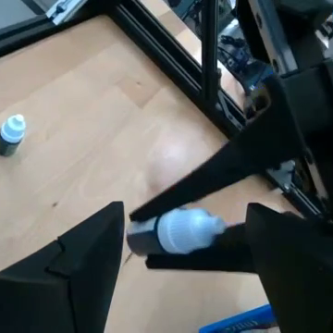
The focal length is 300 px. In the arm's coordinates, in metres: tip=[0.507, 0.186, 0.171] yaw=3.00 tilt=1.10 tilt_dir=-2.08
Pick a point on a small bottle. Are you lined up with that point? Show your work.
Small bottle: pixel (180, 230)
Where the gripper would land if it went straight down: (171, 226)
Gap right in the image ≈ 0.003 m
Gap up in the image ≈ -0.002 m
Image right, in the arm's axes = (cos(yaw), sin(yaw)) = (cos(3.00), sin(3.00)) = (-0.990, 0.141)
Image up, in the arm's axes = (-sin(yaw), cos(yaw)) = (-0.141, -0.990)
Move = gap right · image right + gap up · image up = 0.003 · (-0.990, 0.141) + (-0.002) · (-0.141, -0.990) = (-0.003, 0.002) m
Target = tip + move = (0.507, 0.186) + (-0.003, 0.002) = (0.504, 0.188) m
Distance to move = √((-0.003)² + 0.002²) = 0.004 m
Lined up (within 0.02 m)? 0.004 < 0.02, so yes
